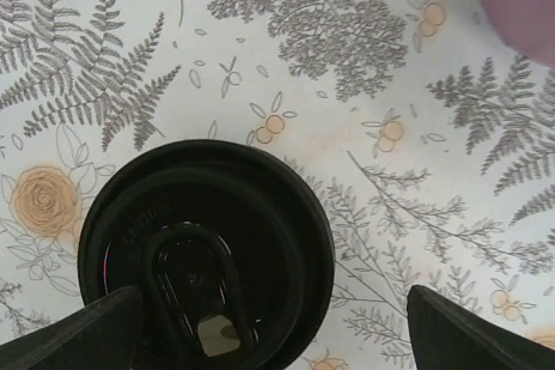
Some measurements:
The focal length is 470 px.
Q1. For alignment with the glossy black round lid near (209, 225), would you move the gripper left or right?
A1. left

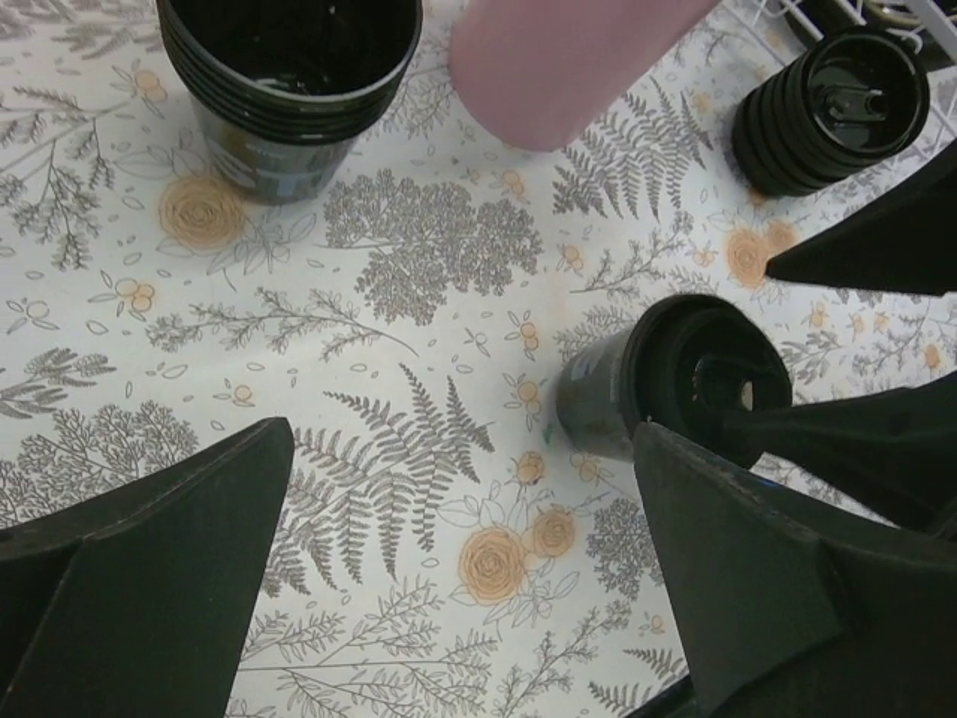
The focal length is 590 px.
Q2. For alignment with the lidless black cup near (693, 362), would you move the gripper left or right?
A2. right

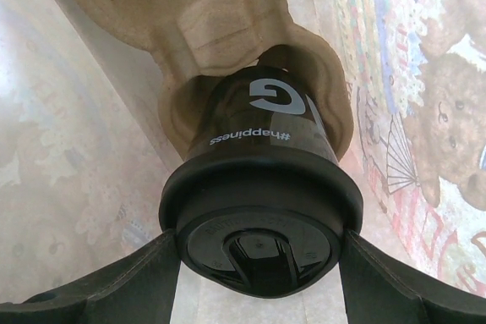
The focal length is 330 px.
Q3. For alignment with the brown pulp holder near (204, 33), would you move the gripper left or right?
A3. left

